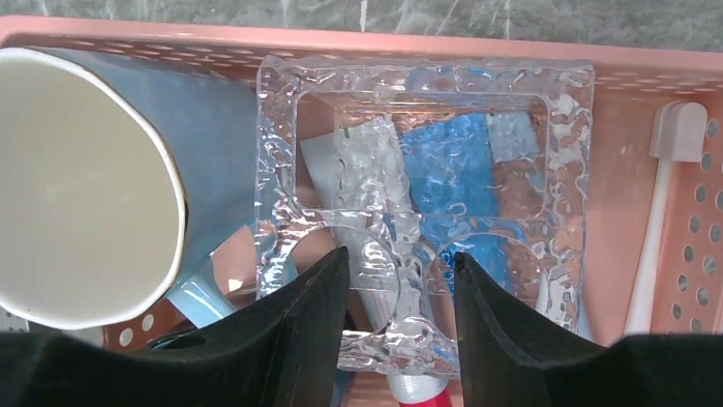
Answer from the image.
After rotating the frame by 180°, which direction from the blue toothpaste tube at (454, 178), left or right, would you look to find the white toothbrush at (657, 214)? Left.
Gripper yanks the white toothbrush at (657, 214) sideways, camera view: which way does it go, left or right? Left.
